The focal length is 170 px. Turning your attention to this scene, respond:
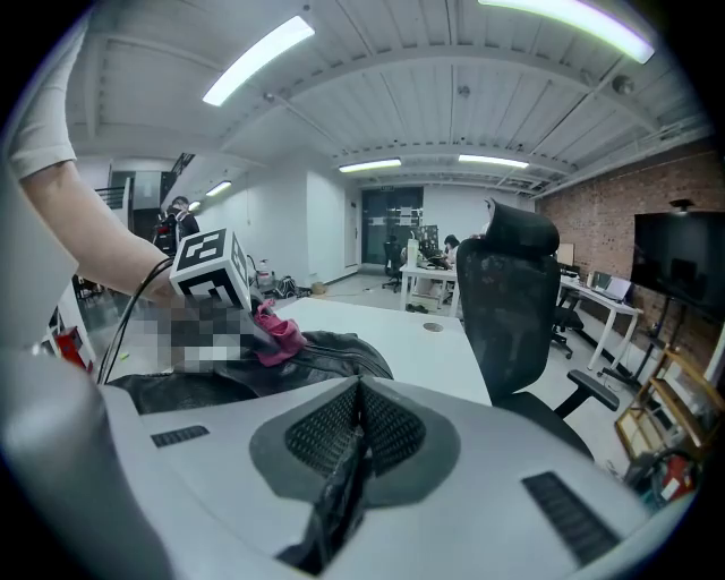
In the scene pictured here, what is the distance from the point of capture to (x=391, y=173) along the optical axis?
11.937 ft

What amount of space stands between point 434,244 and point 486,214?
3.662 metres

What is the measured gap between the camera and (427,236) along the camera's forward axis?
4.916 ft

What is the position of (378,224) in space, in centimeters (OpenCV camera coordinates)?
(51.5, -202.7, 479.4)

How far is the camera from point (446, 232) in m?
4.130

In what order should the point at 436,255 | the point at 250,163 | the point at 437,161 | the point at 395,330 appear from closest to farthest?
1. the point at 395,330
2. the point at 436,255
3. the point at 250,163
4. the point at 437,161

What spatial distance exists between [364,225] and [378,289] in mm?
2355

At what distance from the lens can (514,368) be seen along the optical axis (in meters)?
0.458

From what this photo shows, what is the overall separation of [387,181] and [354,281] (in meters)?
2.765

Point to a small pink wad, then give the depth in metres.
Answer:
[275,335], 0.244 metres

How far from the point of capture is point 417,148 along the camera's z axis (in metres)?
2.482

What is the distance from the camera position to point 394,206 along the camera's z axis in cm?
449.5

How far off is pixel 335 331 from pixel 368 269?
4.943 metres

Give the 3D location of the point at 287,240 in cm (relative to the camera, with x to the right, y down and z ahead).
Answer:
(-146.8, -105.8, 316.3)

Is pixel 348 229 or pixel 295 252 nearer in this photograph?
pixel 295 252

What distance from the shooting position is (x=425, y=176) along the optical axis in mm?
3644

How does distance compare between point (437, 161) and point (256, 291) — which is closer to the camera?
point (256, 291)

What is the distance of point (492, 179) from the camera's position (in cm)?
302.2
